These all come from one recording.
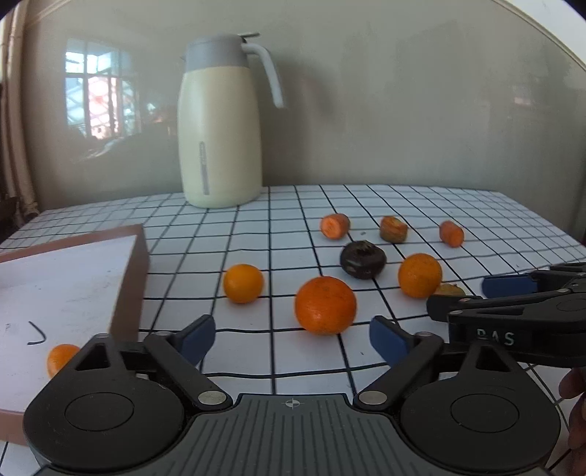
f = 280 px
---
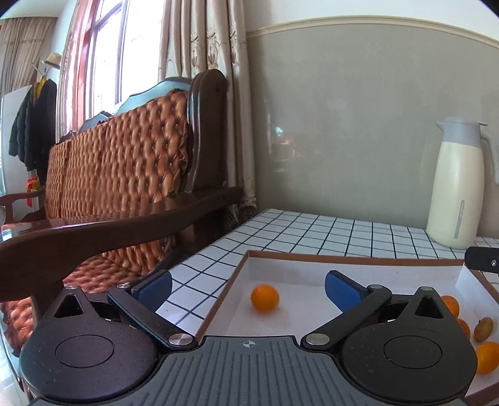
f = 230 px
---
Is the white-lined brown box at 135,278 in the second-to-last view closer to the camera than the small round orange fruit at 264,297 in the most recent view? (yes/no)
Yes
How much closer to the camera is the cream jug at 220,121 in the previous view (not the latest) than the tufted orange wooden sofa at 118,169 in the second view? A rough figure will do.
33cm
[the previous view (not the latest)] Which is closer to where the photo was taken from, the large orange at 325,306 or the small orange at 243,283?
The large orange
